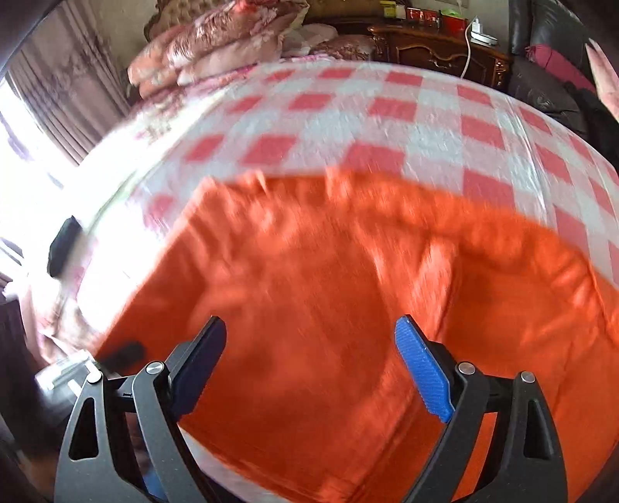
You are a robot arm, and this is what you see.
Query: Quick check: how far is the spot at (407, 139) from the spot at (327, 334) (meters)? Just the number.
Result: 0.202
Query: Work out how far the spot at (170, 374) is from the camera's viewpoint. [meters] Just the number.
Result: 0.063
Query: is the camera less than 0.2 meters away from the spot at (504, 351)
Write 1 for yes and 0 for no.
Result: 1
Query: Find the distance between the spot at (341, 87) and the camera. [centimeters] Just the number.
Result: 28.3
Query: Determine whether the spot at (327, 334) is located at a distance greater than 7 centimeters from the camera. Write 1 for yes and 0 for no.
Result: 1
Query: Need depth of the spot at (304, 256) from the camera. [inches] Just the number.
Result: 6.1
